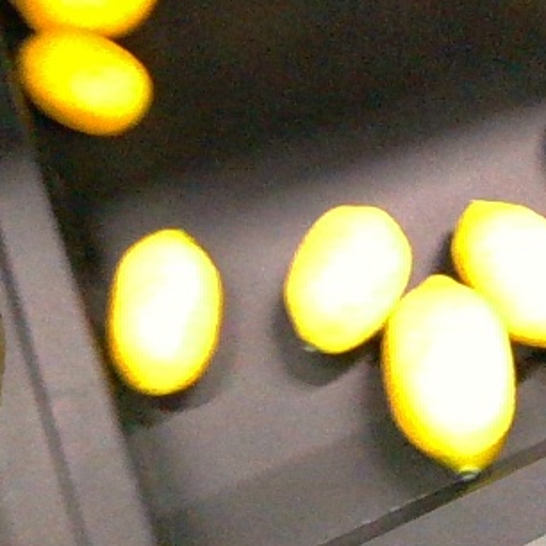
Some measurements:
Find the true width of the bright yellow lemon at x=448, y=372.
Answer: 5.9 cm
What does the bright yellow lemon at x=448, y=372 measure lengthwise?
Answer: 8.8 cm
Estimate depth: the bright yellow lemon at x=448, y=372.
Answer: 30.5 cm
